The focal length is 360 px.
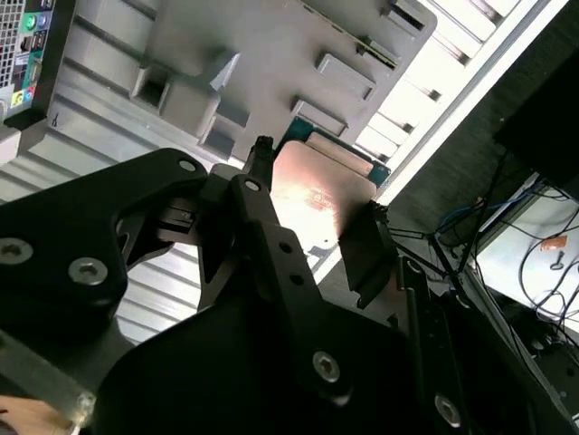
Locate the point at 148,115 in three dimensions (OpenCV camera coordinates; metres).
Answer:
(-0.142, -0.103, 0.366)

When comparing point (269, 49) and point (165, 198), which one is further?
point (269, 49)

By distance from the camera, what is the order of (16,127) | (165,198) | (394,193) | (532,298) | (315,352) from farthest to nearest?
(532,298) > (394,193) > (16,127) > (165,198) > (315,352)

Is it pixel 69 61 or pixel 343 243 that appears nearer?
pixel 343 243

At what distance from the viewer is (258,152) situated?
13.5cm

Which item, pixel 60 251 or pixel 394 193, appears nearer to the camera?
pixel 60 251

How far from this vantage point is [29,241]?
0.06 metres

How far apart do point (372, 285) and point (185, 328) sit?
0.08m

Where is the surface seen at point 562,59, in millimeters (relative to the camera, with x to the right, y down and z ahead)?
(861, -491, 1114)

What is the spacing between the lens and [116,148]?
0.39 meters

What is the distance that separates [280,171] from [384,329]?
73mm

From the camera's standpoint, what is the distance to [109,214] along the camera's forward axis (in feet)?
0.25

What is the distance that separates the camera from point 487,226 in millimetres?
1173

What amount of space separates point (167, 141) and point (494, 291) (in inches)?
60.61

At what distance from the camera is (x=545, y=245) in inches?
52.47

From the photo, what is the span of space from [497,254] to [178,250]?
1.30 meters

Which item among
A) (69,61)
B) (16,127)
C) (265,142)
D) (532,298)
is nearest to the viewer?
(265,142)

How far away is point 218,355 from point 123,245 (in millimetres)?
40

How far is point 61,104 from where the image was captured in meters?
0.36

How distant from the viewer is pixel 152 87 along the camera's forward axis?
0.33 meters

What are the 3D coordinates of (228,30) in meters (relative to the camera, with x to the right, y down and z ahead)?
(-0.053, -0.165, 0.317)

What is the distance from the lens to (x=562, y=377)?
1667mm

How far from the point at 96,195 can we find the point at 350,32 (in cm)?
30.2
